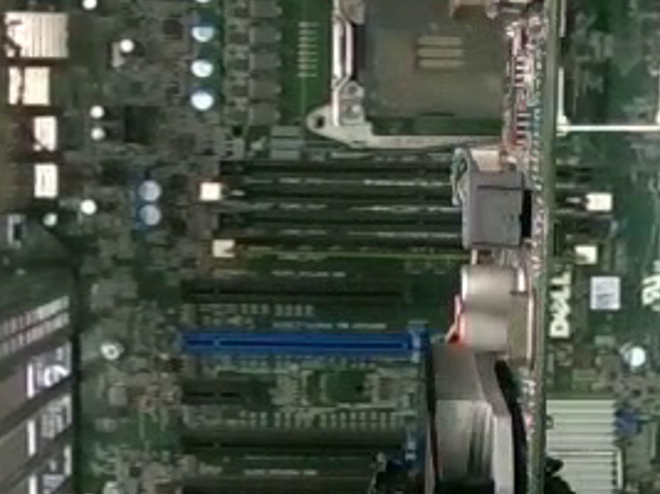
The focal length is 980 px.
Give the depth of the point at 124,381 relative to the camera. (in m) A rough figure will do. Estimated at 0.40 m.
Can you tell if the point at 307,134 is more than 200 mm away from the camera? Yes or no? Yes
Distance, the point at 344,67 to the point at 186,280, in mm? 105 mm or so.
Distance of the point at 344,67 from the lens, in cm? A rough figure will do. 38 cm, roughly.
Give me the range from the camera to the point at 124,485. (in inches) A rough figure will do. Somewhere near 16 in.
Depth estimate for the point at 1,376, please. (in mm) Looks like 331 mm.
